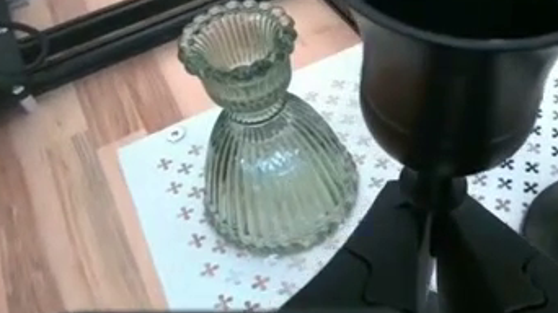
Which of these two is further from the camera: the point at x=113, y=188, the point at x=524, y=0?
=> point at x=113, y=188
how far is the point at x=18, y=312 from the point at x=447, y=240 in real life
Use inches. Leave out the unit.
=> 16.0
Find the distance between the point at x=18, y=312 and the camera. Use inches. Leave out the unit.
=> 16.4
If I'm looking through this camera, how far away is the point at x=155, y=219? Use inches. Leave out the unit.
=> 9.9
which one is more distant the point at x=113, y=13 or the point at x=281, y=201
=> point at x=113, y=13
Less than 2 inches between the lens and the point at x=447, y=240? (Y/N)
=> N.
